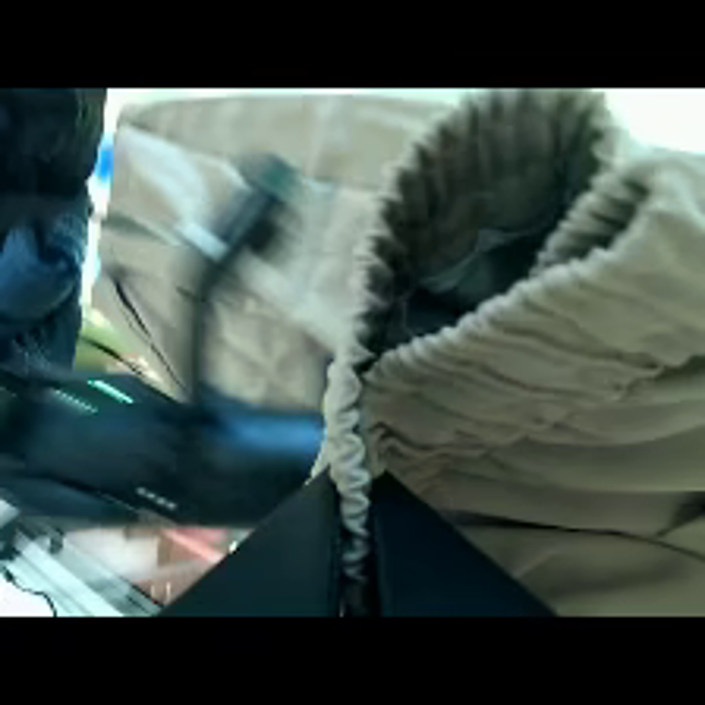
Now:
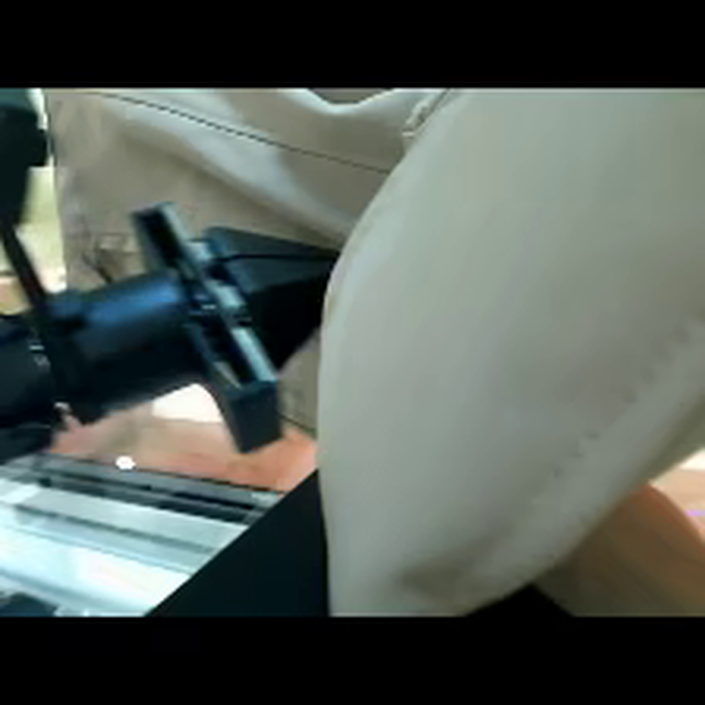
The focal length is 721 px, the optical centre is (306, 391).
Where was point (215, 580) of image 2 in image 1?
on the gripper
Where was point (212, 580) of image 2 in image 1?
on the gripper
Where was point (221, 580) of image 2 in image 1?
on the gripper
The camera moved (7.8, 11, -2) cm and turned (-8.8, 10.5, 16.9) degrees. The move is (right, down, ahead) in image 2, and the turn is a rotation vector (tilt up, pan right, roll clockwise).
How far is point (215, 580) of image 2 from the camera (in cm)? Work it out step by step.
In image 1: it moves with the camera, so can't triangulate
Estimated depth ≈ 11.2 cm
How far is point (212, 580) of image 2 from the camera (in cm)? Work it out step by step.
In image 1: it moves with the camera, so can't triangulate
Estimated depth ≈ 11.2 cm
